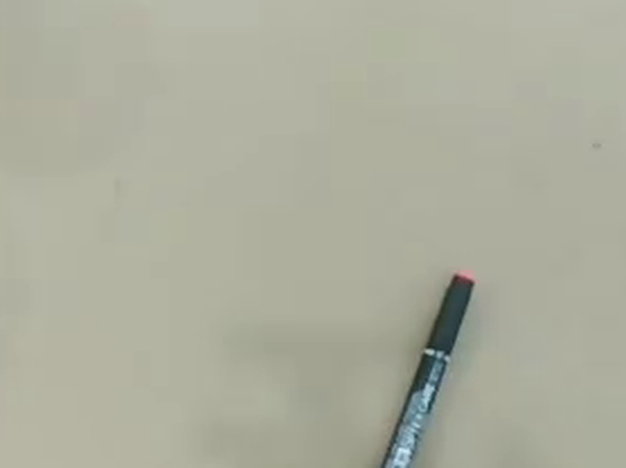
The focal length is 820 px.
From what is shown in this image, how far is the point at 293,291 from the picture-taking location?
311 mm

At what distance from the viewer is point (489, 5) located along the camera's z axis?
0.34 metres

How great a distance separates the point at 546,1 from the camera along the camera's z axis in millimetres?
342

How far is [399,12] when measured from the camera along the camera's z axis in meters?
0.34

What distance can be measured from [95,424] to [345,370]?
0.322 feet

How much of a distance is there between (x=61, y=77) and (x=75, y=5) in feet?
0.11

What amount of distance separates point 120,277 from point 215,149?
0.06 meters

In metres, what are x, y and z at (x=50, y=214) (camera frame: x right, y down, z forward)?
(-0.104, -0.010, 0.314)

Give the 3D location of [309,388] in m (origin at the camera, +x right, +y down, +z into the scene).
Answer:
(-0.002, 0.058, 0.304)

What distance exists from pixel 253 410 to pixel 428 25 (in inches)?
6.81

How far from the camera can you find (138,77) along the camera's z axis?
1.074 feet

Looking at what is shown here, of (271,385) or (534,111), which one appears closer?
(271,385)

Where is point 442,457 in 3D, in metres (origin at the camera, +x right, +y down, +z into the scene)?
(0.049, 0.085, 0.300)

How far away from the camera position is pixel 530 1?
0.34 metres

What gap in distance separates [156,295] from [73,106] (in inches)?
3.40

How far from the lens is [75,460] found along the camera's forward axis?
0.969ft

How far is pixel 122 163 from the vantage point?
1.049 feet

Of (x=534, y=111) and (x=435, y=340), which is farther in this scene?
(x=534, y=111)

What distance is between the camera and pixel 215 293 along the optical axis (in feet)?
1.02

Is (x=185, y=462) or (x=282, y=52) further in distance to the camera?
(x=282, y=52)

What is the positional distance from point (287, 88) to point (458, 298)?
0.356 ft
